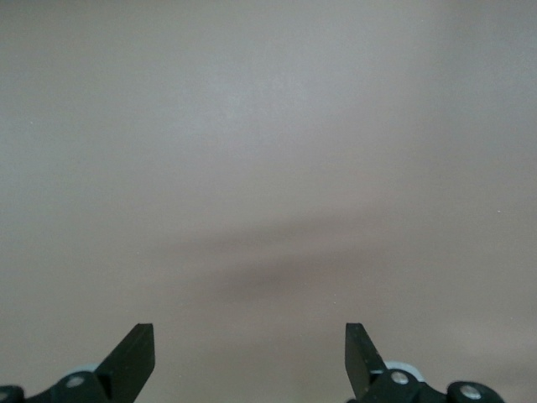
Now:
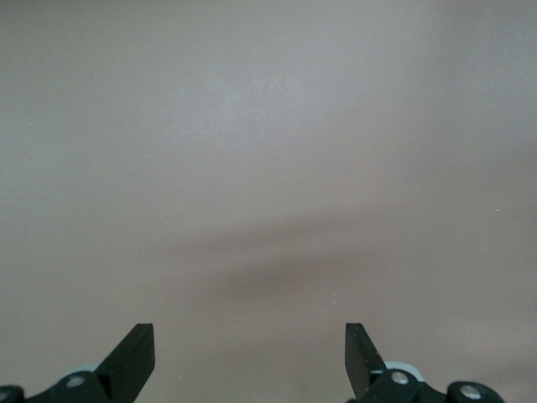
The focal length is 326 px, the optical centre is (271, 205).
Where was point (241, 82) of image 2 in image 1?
[243, 82]
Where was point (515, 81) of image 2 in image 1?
[517, 82]
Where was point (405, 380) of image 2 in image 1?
on the gripper
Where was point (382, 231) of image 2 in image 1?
[383, 231]
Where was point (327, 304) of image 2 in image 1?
[328, 304]
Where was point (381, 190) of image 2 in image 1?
[382, 190]
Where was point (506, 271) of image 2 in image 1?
[507, 272]
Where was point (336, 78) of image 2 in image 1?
[338, 78]
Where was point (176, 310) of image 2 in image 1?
[177, 310]
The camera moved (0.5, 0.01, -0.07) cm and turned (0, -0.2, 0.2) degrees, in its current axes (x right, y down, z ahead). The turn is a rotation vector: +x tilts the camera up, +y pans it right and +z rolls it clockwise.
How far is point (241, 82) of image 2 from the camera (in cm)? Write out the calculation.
Match in image 1: (243, 82)
Lens distortion: small
Without the rotation = (243, 82) rotated by (0, 0.2, -0.2) degrees = (244, 82)
Shift in x = 244 - 241 = 3 px, too small to triangulate
Depth by eye ≈ 54.6 cm
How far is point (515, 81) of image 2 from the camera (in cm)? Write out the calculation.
Match in image 1: (517, 82)
Lens distortion: small
Without the rotation = (517, 82) rotated by (0, 0.2, -0.2) degrees = (518, 81)
Shift in x = 518 - 515 = 3 px, too small to triangulate
Depth by eye ≈ 56.0 cm
